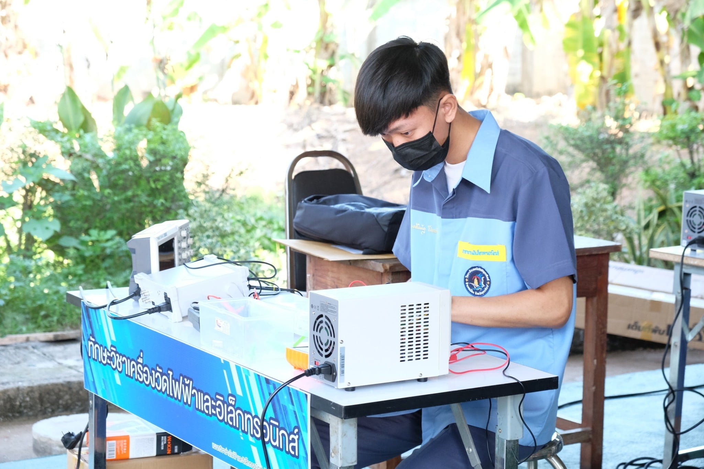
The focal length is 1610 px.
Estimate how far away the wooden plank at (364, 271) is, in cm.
567.2
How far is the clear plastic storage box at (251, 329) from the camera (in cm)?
362.7
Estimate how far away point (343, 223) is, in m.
5.500
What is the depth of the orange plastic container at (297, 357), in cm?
336.7
